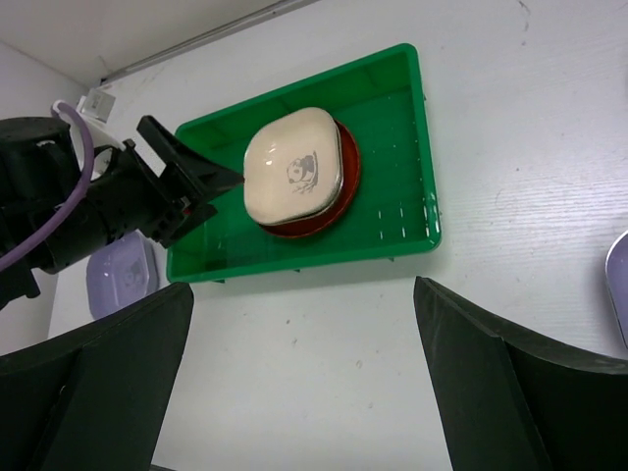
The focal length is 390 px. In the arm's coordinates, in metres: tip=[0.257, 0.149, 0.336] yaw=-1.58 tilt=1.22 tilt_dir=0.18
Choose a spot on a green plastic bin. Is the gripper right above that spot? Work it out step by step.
Green plastic bin: at (374, 93)
Going straight down, the gripper lands at: (446, 332)
Offset right in the image ~ -0.054 m
Offset up in the image ~ 0.306 m
Image right, in the arm's axes = (cos(yaw), sin(yaw)) = (cos(-1.58), sin(-1.58)) = (-0.009, -1.000)
Image up, in the arm's axes = (-sin(yaw), cos(yaw)) = (1.000, -0.009)
Move = offset right * image right + offset up * image up = -0.054 * (-0.009, -1.000) + 0.306 * (1.000, -0.009) = (0.306, 0.051) m
New position = tip + move = (0.257, 0.149) + (0.306, 0.051) = (0.563, 0.200) m
Distance to move = sqrt(0.306**2 + 0.051**2) = 0.310 m
Lined up (within 0.02 m)? 0.310 >= 0.02, so no
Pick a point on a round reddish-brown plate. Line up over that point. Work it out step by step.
Round reddish-brown plate: at (304, 228)
Going straight down, the gripper lands at: (446, 332)
Offset right in the image ~ -0.151 m
Offset up in the image ~ 0.132 m
Image right, in the arm's axes = (cos(yaw), sin(yaw)) = (cos(-1.58), sin(-1.58)) = (-0.009, -1.000)
Image up, in the arm's axes = (-sin(yaw), cos(yaw)) = (1.000, -0.009)
Move = offset right * image right + offset up * image up = -0.151 * (-0.009, -1.000) + 0.132 * (1.000, -0.009) = (0.133, 0.150) m
New position = tip + move = (0.257, 0.149) + (0.133, 0.150) = (0.390, 0.299) m
Distance to move = sqrt(0.133**2 + 0.150**2) = 0.200 m
Lined up to begin with (within 0.02 m)? 0.200 >= 0.02, so no
